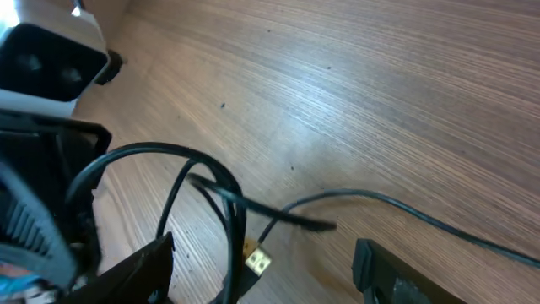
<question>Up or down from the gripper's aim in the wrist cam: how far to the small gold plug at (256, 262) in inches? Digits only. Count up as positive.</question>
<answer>-2.8</answer>
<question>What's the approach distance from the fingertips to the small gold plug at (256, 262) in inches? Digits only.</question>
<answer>2.5</answer>
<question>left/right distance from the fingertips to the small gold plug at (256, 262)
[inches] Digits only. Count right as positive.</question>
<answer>-0.3</answer>
